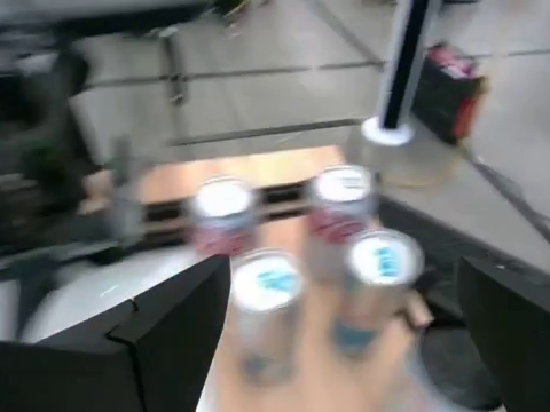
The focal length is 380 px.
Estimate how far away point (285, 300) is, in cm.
24.7
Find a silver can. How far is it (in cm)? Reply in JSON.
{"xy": [266, 276], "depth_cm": 25.9}
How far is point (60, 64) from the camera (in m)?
0.47
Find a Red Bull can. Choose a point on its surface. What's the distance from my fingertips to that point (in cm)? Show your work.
Where the fingertips would meet: pixel (347, 270), depth ≈ 10.9 cm
Red Bull can: pixel (222, 205), depth ≈ 32.2 cm
Ahead = object depth - fingertip depth = 32.2 - 10.9 = 21.3 cm
Right of the fingertips ≈ -8.7 cm
Down from the fingertips ≈ -2.0 cm
Distance = sqrt(ahead^2 + right^2 + down^2) = sqrt(21.3^2 + (-8.7)^2 + (-2.0)^2) = 23.1 cm
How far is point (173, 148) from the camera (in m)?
2.19
